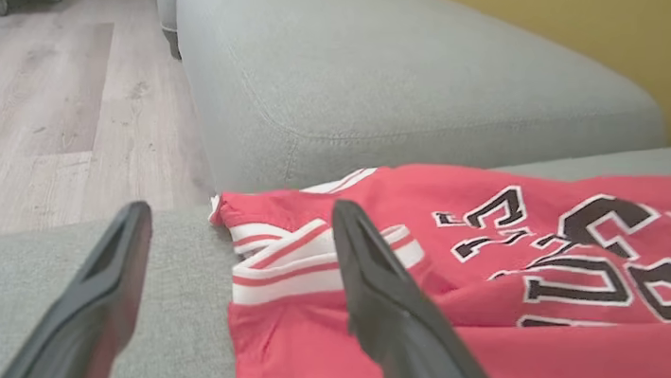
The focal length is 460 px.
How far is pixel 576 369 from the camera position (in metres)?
0.213

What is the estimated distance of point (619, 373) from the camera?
21.5 centimetres

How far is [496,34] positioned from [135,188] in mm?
722

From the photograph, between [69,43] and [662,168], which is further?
[69,43]

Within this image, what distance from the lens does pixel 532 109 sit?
59.5 cm

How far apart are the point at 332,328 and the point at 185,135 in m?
1.000

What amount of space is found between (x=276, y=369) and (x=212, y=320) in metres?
0.049

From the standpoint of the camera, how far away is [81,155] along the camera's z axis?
99.3 centimetres

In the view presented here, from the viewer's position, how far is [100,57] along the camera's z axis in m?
1.522

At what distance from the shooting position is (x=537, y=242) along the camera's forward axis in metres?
0.288

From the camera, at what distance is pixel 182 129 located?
115.5 centimetres

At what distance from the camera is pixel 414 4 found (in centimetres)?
91.4

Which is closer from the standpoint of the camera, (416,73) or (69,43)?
(416,73)

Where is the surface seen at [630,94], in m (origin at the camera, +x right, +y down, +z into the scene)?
(0.376, -0.124, 0.674)

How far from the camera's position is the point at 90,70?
142.5 cm

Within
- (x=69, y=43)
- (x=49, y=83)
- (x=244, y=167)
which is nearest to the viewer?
(x=244, y=167)

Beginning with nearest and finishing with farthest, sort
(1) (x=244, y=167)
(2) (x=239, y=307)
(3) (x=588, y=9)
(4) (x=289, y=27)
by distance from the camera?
1. (2) (x=239, y=307)
2. (1) (x=244, y=167)
3. (4) (x=289, y=27)
4. (3) (x=588, y=9)

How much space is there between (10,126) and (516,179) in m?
1.215

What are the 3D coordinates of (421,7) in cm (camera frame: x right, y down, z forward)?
(15.3, -33.3, 88.6)

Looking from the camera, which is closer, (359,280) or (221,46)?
(359,280)

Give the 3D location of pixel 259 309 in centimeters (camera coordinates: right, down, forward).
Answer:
(-3.5, 5.5, 21.0)

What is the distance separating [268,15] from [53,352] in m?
0.811
